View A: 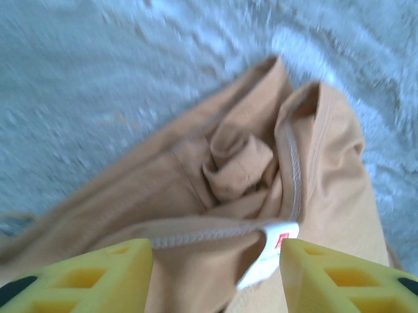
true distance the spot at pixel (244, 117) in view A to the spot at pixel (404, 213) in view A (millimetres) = 217
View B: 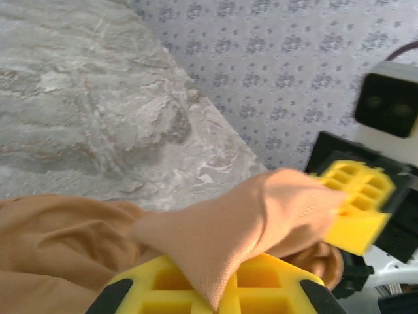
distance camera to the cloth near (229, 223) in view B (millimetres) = 73
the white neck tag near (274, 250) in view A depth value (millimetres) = 122
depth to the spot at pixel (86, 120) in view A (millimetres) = 128
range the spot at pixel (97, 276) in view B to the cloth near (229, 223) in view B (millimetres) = 213
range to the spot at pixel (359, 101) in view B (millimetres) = 187
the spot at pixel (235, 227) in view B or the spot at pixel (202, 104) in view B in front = spot at pixel (235, 227) in view B
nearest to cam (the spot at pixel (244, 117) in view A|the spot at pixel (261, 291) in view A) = spot at pixel (261, 291) in view A
